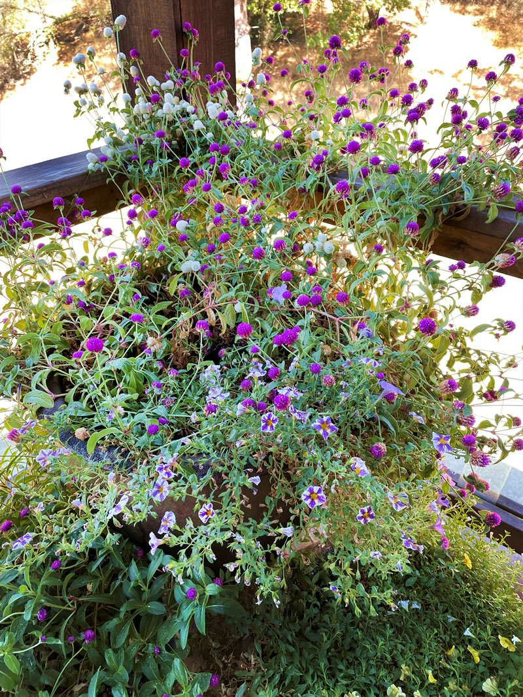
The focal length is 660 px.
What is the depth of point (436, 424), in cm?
83.6
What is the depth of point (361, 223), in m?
0.88
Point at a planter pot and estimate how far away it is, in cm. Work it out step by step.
Location: (160, 508)
Edge pixels: (39, 414), (267, 537)
Size in the image = sqrt((267 - 39)^2 + (537 - 414)^2) = 259 px
Real size ≈ 32.0 cm
Distance = focal length * real size / size in the image = 660 * 32.0 / 259 = 81.5 cm
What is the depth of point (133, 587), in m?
0.83
